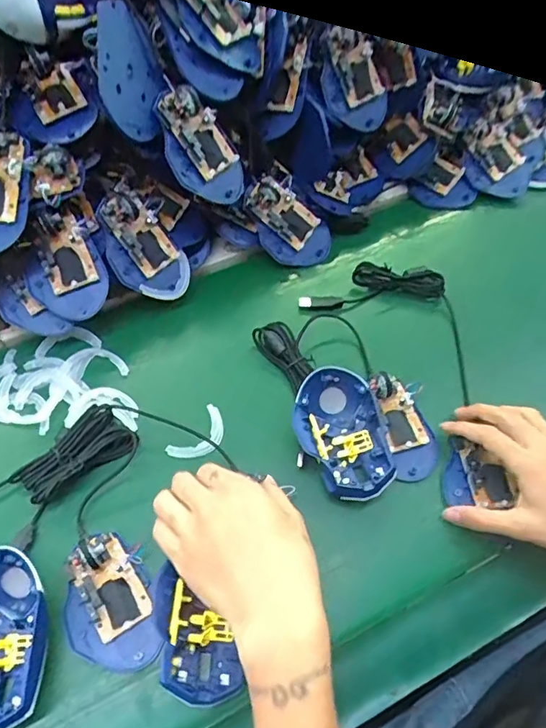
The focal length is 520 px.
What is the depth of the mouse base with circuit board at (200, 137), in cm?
50.2
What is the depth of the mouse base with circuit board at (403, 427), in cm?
49.0
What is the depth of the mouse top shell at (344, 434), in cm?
47.5
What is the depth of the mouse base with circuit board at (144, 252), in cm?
52.4
